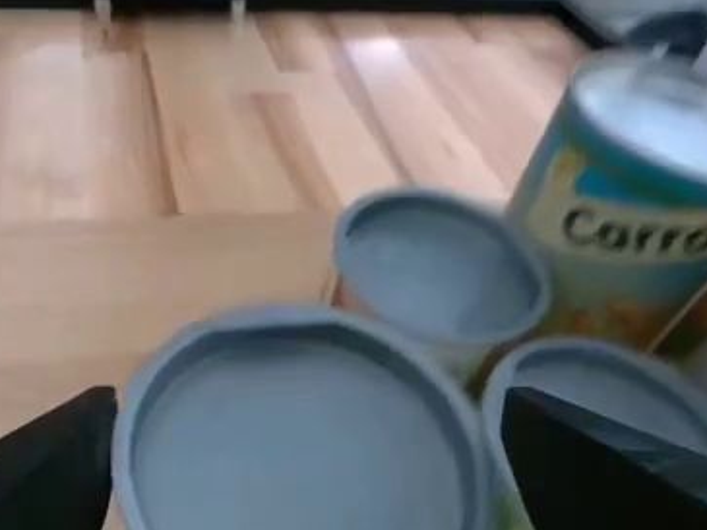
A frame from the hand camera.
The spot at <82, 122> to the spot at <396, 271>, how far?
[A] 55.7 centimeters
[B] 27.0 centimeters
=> B
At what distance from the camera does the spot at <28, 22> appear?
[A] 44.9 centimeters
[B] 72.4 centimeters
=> A
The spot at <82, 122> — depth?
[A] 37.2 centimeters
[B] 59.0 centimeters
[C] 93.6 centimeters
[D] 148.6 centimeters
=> A
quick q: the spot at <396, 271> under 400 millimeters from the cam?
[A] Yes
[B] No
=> A
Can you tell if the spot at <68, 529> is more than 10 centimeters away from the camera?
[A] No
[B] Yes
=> A
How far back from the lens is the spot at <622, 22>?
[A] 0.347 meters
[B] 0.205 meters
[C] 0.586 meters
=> C
